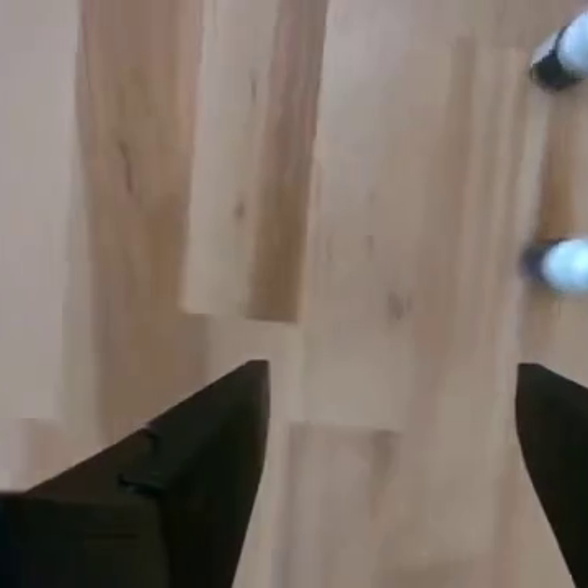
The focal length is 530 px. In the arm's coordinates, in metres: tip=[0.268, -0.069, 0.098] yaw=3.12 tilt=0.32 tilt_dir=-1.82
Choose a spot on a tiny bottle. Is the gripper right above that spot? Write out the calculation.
Tiny bottle: at (572, 263)
Where the gripper would land: (362, 339)
Error right in the picture ≈ 0.065 m
Error up in the picture ≈ 0.028 m
Picture right, in the arm's axes = (cos(yaw), sin(yaw)) = (cos(3.12), sin(3.12)) = (-1.000, 0.022)
Picture up, in the arm's axes = (-sin(yaw), cos(yaw)) = (-0.022, -1.000)
Move = error right × picture right + error up × picture up = 0.065 × (-1.000, 0.022) + 0.028 × (-0.022, -1.000) = (-0.066, -0.027) m
New position = tip + move = (0.268, -0.069) + (-0.066, -0.027) = (0.202, -0.096) m
Distance to move = √((-0.066)² + (-0.027)²) = 0.071 m
Lined up (within 0.02 m)? 0.071 ≥ 0.02, so no
